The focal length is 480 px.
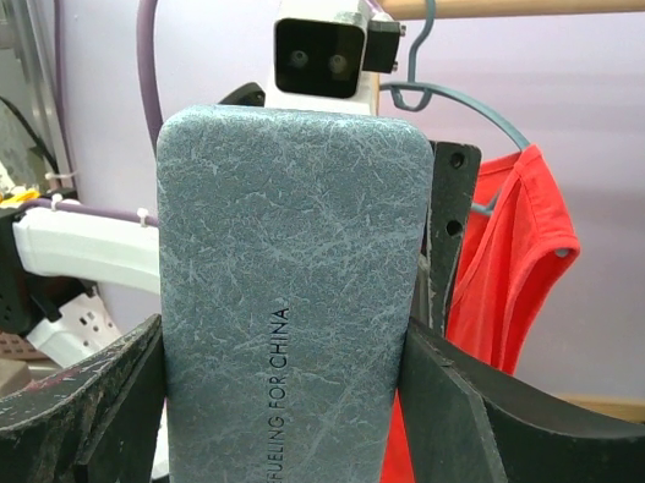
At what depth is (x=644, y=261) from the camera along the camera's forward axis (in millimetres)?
713

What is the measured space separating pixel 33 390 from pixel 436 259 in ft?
0.52

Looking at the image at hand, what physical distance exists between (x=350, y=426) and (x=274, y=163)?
0.244 ft

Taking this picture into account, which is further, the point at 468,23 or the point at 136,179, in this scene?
the point at 136,179

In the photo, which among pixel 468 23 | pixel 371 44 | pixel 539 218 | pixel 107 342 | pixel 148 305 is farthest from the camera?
pixel 148 305

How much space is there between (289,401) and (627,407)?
78.9 cm

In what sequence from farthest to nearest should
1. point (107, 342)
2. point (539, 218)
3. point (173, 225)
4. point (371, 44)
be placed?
point (107, 342) → point (539, 218) → point (371, 44) → point (173, 225)

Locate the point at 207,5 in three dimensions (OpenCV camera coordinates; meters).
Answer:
(-0.151, -0.310, 0.631)

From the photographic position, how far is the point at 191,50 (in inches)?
25.71

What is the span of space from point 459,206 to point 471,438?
140mm

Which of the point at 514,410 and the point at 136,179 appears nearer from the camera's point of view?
the point at 514,410

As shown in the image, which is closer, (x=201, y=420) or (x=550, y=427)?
(x=550, y=427)

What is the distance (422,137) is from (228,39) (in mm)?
607

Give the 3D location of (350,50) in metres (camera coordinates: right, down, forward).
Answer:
(0.012, -0.086, 0.219)

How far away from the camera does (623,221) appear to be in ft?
2.27

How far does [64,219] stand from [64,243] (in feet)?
0.07

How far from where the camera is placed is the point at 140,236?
37.5cm

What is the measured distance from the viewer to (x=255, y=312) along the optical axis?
0.12 meters

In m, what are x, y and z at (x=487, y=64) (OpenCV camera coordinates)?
(0.210, -0.226, 0.628)

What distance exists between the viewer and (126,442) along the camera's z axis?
101 mm

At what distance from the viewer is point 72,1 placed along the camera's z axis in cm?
62.5

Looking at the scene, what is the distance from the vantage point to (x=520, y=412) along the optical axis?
76 mm

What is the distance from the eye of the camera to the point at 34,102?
648 millimetres
